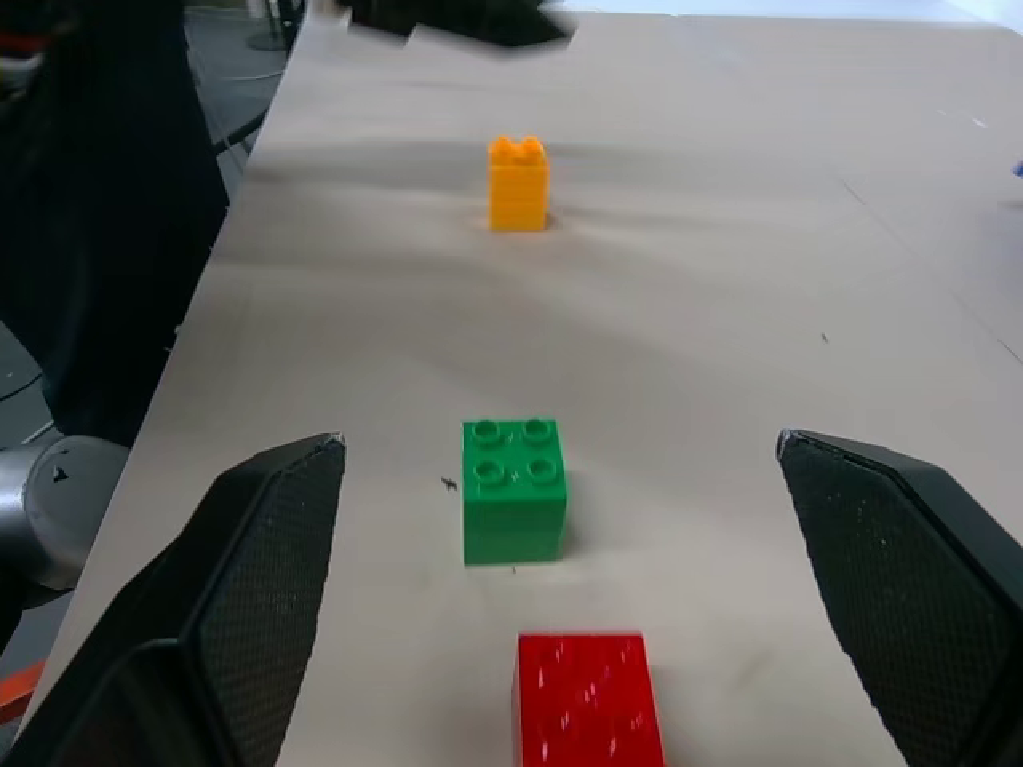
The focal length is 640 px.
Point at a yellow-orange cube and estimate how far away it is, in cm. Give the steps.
Location: (520, 171)
Endpoints: (519, 143), (519, 230)
Size in the image = 230 - 143 = 87 px
Real size ≈ 4.4 cm
Distance from the camera = focal length · real size / size in the image = 640 · 4.4 / 87 = 32.4 cm
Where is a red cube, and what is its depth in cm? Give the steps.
Location: (584, 691)
Endpoints: (515, 700), (652, 700)
Size in the image = 652 - 515 = 137 px
Real size ≈ 3.1 cm
Distance from the camera = focal length · real size / size in the image = 640 · 3.1 / 137 = 14.5 cm
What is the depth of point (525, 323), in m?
0.282
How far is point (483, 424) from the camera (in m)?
0.192
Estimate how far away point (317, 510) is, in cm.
8.8
